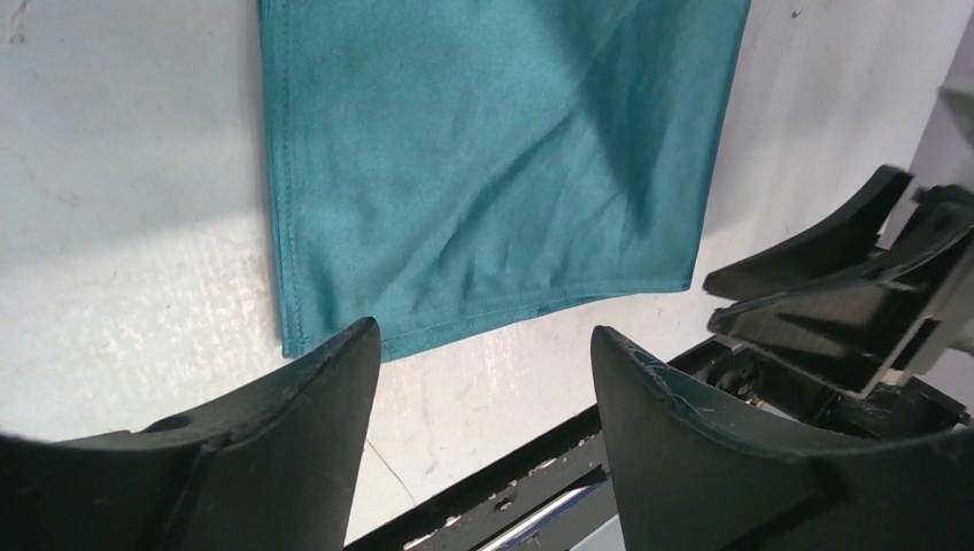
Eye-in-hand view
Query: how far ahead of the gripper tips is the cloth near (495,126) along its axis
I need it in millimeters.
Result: 108 mm
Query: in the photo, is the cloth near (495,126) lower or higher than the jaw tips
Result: higher
